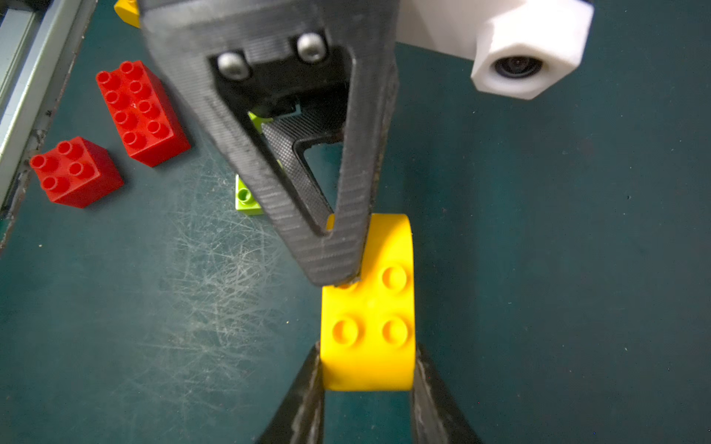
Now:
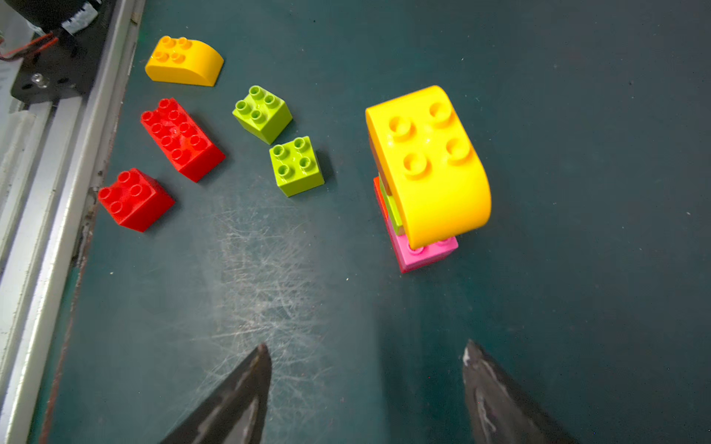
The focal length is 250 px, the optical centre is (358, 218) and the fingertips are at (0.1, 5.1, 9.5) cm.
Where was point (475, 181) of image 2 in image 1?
[402, 362]
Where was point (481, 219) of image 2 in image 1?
[403, 384]
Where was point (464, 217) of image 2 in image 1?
[386, 381]
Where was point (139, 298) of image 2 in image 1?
[66, 281]
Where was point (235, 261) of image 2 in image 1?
[177, 270]
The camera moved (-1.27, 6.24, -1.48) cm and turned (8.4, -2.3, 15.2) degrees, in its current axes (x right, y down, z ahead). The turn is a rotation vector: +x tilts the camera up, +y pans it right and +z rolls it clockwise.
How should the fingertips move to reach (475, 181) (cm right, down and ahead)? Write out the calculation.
Match in image 1: (402, 362)
Lens distortion: small
With the camera's turn undone = (402, 362) rotated by (-8.4, 2.3, -15.2) degrees = (463, 397)
Parallax in y = 397 - 181 = 216 px
Pixels from centre = 397 - 218 = 179 px
Depth = (focal length * move down - pixels from centre * move ahead) / parallax = (250 * 6.24 - 179 * (-1.48)) / 216 = (1560 - (-264.92)) / 216 = 1824.92 / 216 = 8.4 cm
Right of the camera = (x - centre x) * depth / focal length = (475 - 358) * 8.4 / 250 = 3.9 cm
Down from the camera = (y - centre y) * depth / focal length = (181 - 218) * 8.4 / 250 = -1.2 cm
Offset = (right, down, depth) - fingertips = (3.9, -1.2, 8.4) - (0.1, 5.1, 9.5) = (3.8, -6.3, -1.1) cm
Between the fingers? no
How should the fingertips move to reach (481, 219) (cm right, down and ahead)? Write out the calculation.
Match in image 1: (403, 384)
Lens distortion: small
With the camera's turn undone = (403, 384) rotated by (-8.4, 2.3, -15.2) degrees = (472, 423)
Parallax in y = 423 - 219 = 204 px
Pixels from centre = 423 - 218 = 205 px
Depth = (focal length * move down - pixels from centre * move ahead) / parallax = (250 * 6.24 - 205 * (-1.48)) / 204 = (1560 - (-303.4)) / 204 = 1863.4 / 204 = 9.1 cm
Right of the camera = (x - centre x) * depth / focal length = (481 - 358) * 9.1 / 250 = 4.5 cm
Down from the camera = (y - centre y) * depth / focal length = (219 - 218) * 9.1 / 250 = 0.0 cm
Offset = (right, down, depth) - fingertips = (4.5, 0.0, 9.1) - (0.1, 5.1, 9.5) = (4.4, -5.1, -0.4) cm
Between the fingers? no
